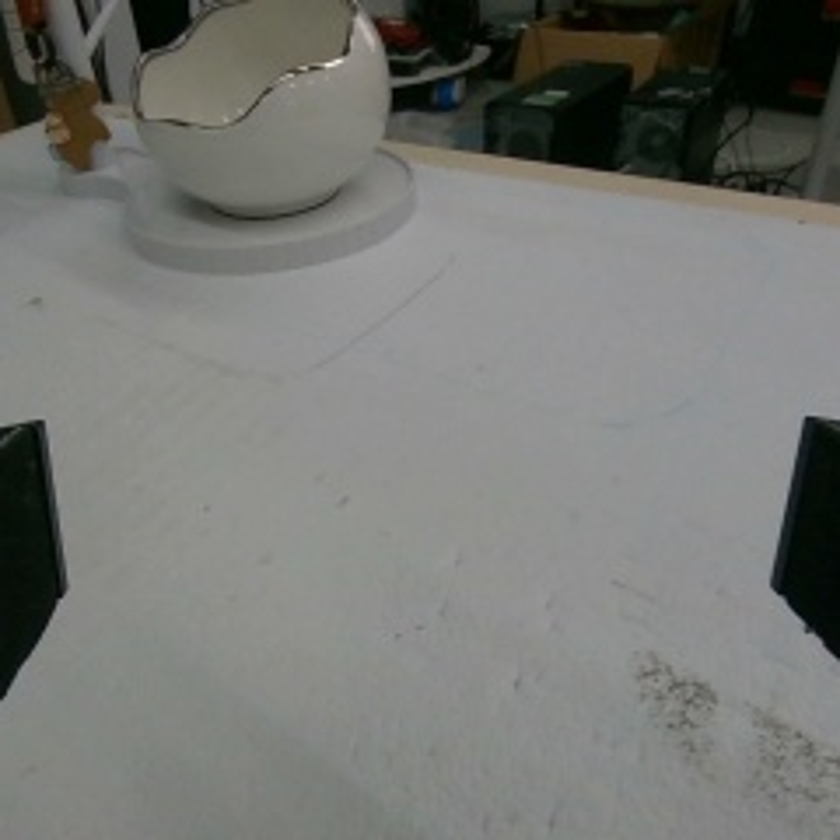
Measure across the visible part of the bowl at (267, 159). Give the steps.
Real size ≈ 12.9 cm
Opposite edges: (134, 108), (386, 108)
Size in pixels = 386 - 134 = 252 px
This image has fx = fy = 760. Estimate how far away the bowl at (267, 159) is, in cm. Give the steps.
Depth = focal length · real size / size in pixels = 760 · 12.9 / 252 = 38.9 cm
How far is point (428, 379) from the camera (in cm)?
29.1
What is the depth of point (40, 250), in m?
0.431
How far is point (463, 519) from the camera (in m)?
0.230
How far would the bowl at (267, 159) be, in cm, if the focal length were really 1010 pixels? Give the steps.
Depth = focal length · real size / size in pixels = 1010 · 12.9 / 252 = 51.7 cm
